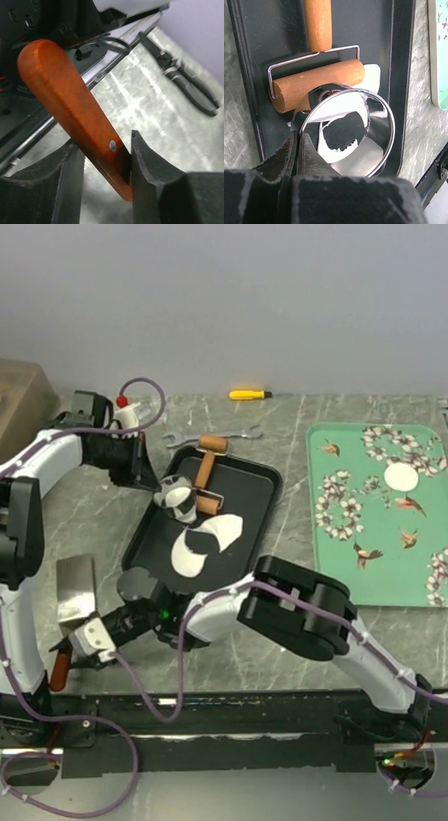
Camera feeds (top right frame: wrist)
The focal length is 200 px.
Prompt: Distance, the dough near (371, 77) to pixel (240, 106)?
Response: 17.8cm or so.

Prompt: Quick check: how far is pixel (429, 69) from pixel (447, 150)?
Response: About 28.1cm.

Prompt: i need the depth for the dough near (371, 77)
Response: Estimated at 28.3cm.

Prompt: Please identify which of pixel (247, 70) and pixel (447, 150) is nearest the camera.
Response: Pixel (247, 70), I think.

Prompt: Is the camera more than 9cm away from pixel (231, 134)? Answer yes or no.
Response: yes

